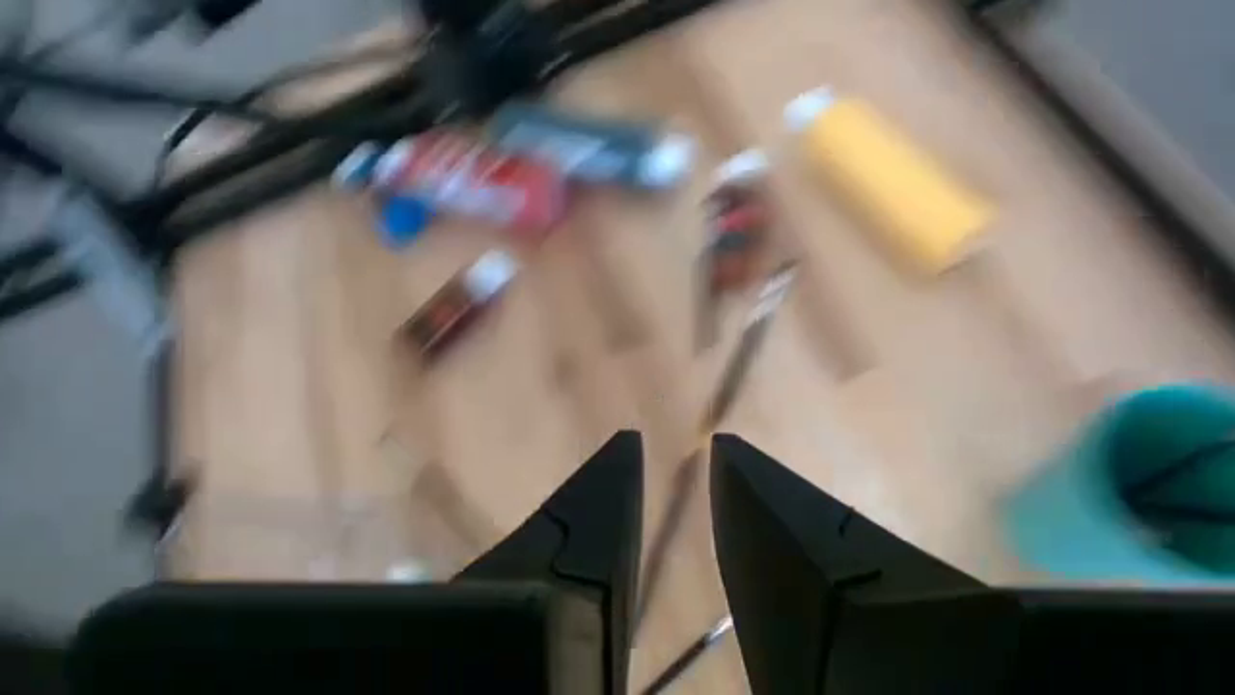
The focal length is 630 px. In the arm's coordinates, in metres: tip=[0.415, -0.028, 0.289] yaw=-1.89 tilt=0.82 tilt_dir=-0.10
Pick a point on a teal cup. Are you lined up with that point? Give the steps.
Teal cup: at (1139, 485)
Where the gripper would land if lowered vertically: (747, 589)
Offset right in the image ≈ 0.185 m
Offset up in the image ≈ 0.038 m
Image right, in the arm's axes = (cos(yaw), sin(yaw)) = (cos(-1.89), sin(-1.89)) = (-0.314, -0.949)
Image up, in the arm's axes = (-sin(yaw), cos(yaw)) = (0.949, -0.314)
Move = offset right × image right + offset up × image up = 0.185 × (-0.314, -0.949) + 0.038 × (0.949, -0.314) = (-0.022, -0.187) m
New position = tip + move = (0.415, -0.028) + (-0.022, -0.187) = (0.393, -0.215) m
Length of the move = √((-0.022)² + (-0.187)²) = 0.188 m
Lined up (within 0.02 m)? 0.188 ≥ 0.02, so no
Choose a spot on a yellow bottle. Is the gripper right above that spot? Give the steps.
Yellow bottle: at (888, 178)
Where the gripper would land if lowered vertically: (747, 589)
Offset right in the image ≈ 0.114 m
Offset up in the image ≈ 0.249 m
Image right, in the arm's axes = (cos(yaw), sin(yaw)) = (cos(-1.89), sin(-1.89)) = (-0.314, -0.949)
Image up, in the arm's axes = (-sin(yaw), cos(yaw)) = (0.949, -0.314)
Move = offset right × image right + offset up × image up = 0.114 × (-0.314, -0.949) + 0.249 × (0.949, -0.314) = (0.201, -0.186) m
New position = tip + move = (0.415, -0.028) + (0.201, -0.186) = (0.616, -0.214) m
Length of the move = √(0.201² + (-0.186)²) = 0.274 m
Lined up (within 0.02 m)? 0.274 ≥ 0.02, so no
